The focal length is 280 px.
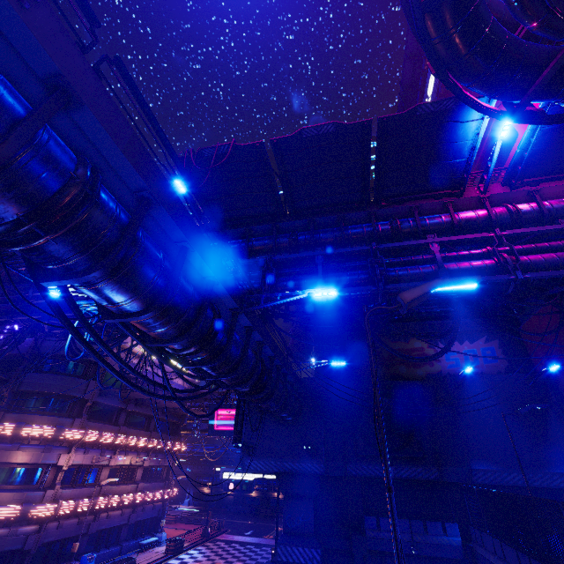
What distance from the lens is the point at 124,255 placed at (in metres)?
5.23

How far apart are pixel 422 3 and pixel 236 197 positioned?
9.98 metres

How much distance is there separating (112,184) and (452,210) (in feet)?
44.7

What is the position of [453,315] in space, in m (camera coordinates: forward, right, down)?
(24.50, 14.89, 2.87)

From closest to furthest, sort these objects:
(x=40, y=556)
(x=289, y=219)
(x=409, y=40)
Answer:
(x=289, y=219) → (x=40, y=556) → (x=409, y=40)

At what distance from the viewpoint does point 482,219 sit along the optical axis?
12.7 m

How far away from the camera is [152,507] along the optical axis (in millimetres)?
30438

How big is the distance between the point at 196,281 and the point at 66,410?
23.6 m

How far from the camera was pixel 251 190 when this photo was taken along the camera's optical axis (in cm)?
1402

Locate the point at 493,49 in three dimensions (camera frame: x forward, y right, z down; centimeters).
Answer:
(734, 552, -605)

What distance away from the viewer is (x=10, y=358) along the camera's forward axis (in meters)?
24.8

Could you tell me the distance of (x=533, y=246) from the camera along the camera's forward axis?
12305 millimetres

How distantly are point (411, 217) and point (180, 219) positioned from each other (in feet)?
39.6

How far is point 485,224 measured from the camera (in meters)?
12.6

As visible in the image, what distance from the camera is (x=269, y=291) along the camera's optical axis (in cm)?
1295

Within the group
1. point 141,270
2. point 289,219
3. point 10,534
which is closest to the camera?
point 141,270

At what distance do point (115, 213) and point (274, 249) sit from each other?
9.80 m

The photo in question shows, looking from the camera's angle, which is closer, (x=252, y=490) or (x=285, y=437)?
(x=285, y=437)

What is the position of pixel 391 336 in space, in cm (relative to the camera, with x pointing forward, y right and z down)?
(2436, 948, 468)

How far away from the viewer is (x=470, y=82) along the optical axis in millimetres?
8086

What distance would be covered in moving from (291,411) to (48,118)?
18.5 meters

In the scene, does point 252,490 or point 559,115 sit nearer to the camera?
point 559,115

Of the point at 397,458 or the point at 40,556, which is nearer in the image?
the point at 397,458
